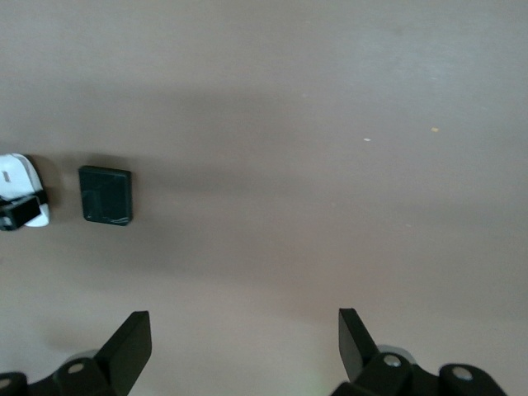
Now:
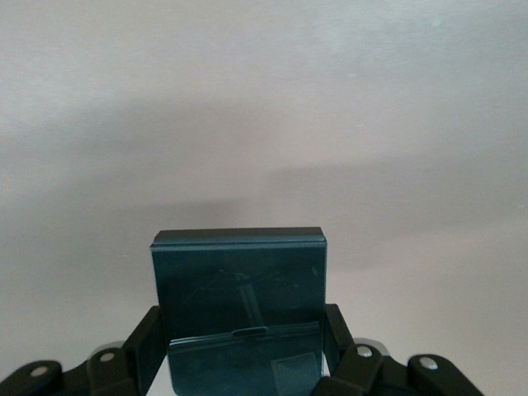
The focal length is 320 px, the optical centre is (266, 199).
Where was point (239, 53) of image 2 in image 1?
[212, 77]
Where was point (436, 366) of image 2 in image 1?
on the gripper
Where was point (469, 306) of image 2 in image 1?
[299, 253]
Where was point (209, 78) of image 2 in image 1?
[195, 84]
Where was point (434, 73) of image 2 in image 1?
[301, 118]
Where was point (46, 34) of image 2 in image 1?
[128, 39]
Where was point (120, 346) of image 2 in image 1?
on the gripper
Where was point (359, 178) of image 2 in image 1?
[254, 158]
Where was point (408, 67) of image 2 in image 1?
[290, 111]
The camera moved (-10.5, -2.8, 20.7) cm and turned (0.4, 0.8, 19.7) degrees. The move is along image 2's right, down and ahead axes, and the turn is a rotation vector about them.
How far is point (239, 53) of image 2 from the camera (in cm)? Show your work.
Match in image 1: (212, 77)
Lens distortion: small
Corrected for the turn = (212, 77) rotated by (-0.4, -0.8, -19.7) degrees = (170, 105)
Parallax in x = 170 - 239 = -69 px
Pixels from centre = 170 - 266 = -96 px
Depth = (focal length · move right - pixels from centre · move ahead) / parallax = (320 · (-10.5) - (-96) · 20.7) / (-69) = (-3360 - (-1987.2)) / (-69) = -1372.8 / (-69) = 19.9 cm
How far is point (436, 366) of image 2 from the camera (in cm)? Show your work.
Match in image 1: it moves with the camera, so can't triangulate
Depth ≈ 9.7 cm
